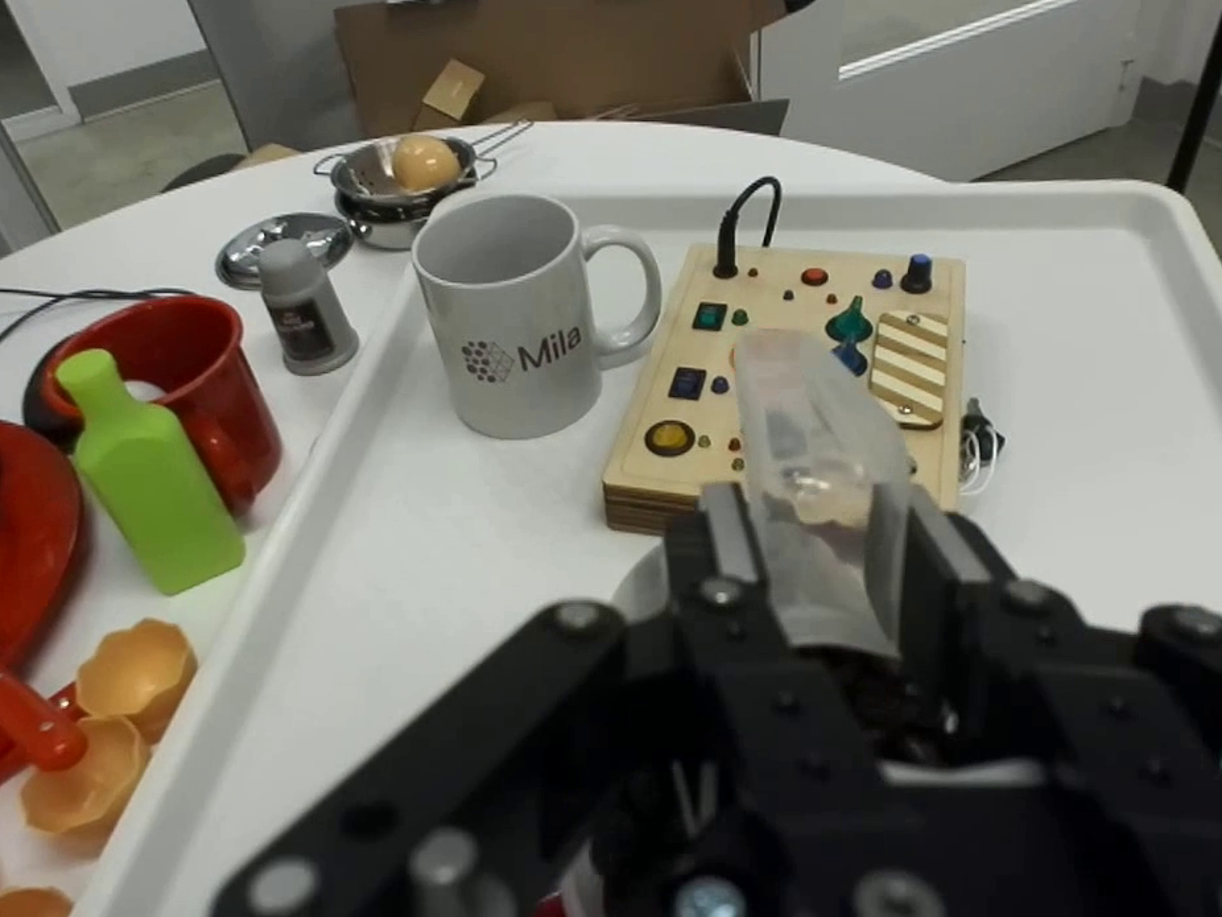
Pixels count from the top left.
If only the right half of the picture were blacked out, would the green bottle seen at column 135, row 457 be mostly blacked out too? no
In a selfie-style mirrored version of this photo, is the red mug on the right side? yes
If you extend the line from the red mug through the handle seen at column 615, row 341 beyond the handle, does it keep heading left or right horizontally? right
Scanning the image from left to right, is the handle passed before the green bottle seen at column 135, row 457? no
Suppose two grippers wait at opposite side edges of the image. Which one, left or right, has the longer reach to the bowl seen at column 135, row 674? right
